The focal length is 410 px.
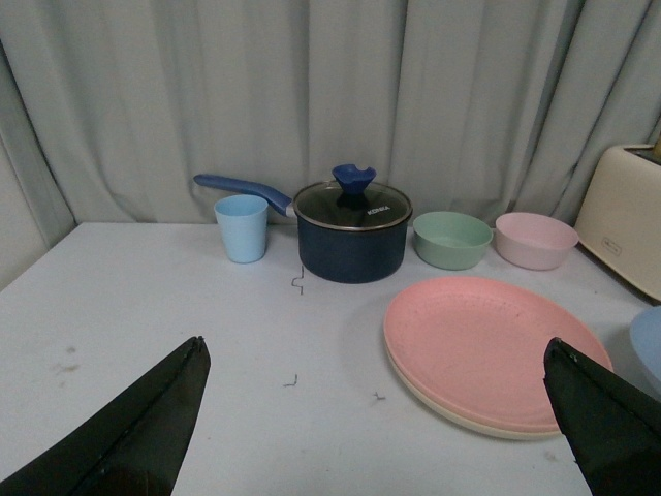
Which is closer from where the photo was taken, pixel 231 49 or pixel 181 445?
pixel 181 445

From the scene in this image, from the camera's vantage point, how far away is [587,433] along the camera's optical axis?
0.085 metres

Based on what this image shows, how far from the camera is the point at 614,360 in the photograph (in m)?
0.452

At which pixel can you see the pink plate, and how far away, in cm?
[485,342], 46.2 cm

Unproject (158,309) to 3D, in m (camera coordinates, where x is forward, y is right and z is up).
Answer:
(0.518, -0.216, -0.070)

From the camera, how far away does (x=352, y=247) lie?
0.532 m

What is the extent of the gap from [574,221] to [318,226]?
469 millimetres

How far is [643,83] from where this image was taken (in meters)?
0.563

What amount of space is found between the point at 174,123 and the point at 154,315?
27.8cm

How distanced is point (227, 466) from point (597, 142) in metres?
0.661

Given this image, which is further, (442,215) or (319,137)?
(442,215)

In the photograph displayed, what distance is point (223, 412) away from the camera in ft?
1.256

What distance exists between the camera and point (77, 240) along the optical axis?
0.665 metres

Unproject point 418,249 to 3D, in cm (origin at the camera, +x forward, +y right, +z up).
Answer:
(62.6, 13.5, 0.7)

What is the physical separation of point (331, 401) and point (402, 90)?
41.6cm

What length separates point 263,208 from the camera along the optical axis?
1.895 feet

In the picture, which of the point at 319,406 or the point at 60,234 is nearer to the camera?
the point at 319,406

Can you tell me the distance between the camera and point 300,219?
56.0cm
